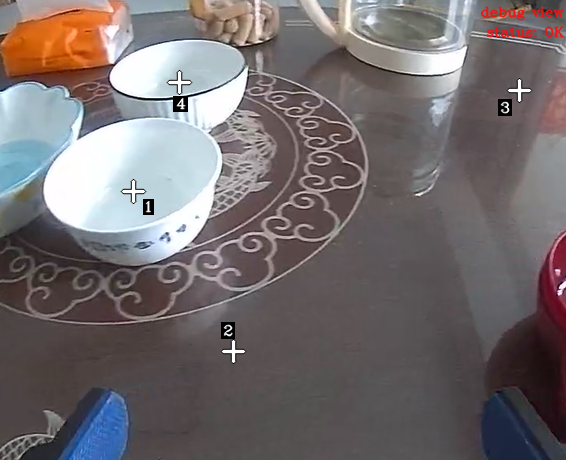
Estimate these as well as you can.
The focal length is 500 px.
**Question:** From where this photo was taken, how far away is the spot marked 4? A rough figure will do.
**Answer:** 426 millimetres.

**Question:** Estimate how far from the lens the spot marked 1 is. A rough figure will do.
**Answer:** 331 millimetres.

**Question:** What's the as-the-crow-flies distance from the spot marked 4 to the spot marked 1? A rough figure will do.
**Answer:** 143 millimetres.

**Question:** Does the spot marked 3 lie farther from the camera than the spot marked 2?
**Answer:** Yes.

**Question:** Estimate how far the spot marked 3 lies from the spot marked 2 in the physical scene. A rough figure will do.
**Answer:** 438 millimetres.

